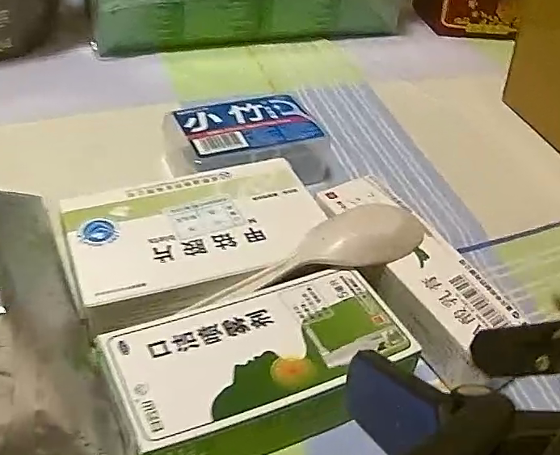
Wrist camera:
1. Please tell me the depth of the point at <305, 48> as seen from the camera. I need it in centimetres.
47.8
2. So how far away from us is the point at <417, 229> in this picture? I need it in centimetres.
27.9
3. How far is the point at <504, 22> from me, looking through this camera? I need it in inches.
20.7
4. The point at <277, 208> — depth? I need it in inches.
11.2
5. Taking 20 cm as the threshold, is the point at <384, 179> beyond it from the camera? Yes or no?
Yes.
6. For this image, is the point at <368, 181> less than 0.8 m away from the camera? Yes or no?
Yes.
